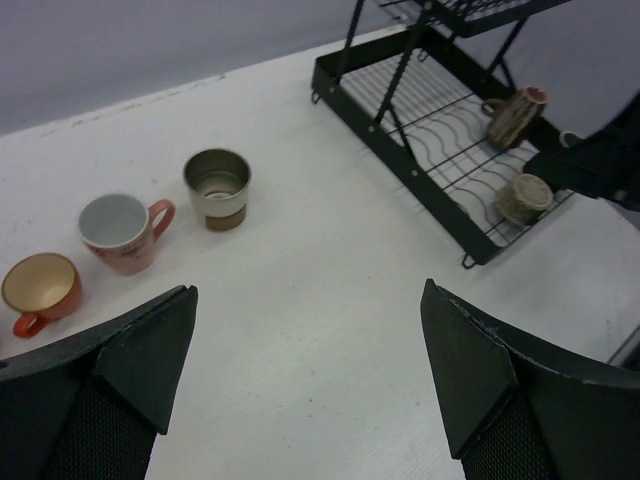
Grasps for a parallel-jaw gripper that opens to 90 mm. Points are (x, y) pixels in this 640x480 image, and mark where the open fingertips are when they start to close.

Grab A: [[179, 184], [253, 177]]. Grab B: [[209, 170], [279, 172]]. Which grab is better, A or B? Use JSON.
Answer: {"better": "A", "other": "finger_hits_object"}

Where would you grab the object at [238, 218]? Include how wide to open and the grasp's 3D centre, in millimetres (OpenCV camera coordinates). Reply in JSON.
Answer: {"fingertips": [[179, 189], [255, 185]], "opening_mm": 90, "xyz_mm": [-131, -67, 472]}

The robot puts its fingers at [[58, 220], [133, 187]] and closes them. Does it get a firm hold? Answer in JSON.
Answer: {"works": false, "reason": "slips"}

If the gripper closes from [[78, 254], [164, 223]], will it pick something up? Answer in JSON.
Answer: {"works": true}

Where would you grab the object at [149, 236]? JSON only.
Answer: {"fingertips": [[78, 254], [162, 219]]}

